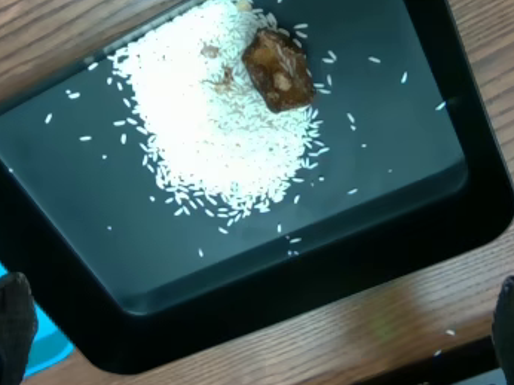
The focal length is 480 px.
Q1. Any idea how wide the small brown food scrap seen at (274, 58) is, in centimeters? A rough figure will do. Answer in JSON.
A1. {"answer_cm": 3}

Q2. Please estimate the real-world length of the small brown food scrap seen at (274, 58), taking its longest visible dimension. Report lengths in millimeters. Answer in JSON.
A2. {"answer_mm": 44}

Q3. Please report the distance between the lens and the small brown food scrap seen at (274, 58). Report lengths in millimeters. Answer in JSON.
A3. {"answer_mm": 241}

